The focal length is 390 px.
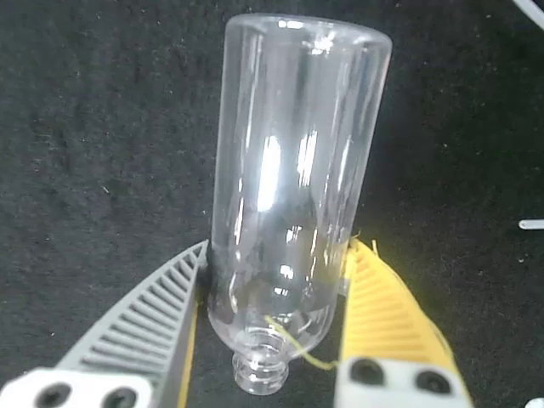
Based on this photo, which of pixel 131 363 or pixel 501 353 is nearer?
pixel 131 363

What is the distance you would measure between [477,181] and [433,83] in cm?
4.3

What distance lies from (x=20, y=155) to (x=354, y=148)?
15.2 cm

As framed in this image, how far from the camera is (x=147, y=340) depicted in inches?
3.47

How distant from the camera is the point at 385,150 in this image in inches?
6.10

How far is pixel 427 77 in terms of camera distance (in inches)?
5.76

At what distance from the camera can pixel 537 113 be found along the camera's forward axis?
14.5 cm

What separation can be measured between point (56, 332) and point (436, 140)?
20.1 centimetres

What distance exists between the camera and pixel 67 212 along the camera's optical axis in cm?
18.0

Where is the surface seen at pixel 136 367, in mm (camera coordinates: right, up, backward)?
(-26, -35, -81)

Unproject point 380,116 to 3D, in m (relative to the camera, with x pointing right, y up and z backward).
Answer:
(0.047, 0.033, -0.152)

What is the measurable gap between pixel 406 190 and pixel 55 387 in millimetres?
137

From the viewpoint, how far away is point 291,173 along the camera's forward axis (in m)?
0.103

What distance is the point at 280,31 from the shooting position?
0.095 m

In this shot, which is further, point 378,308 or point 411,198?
point 411,198

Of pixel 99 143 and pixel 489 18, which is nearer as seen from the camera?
pixel 489 18

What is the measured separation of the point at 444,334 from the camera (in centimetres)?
17.2
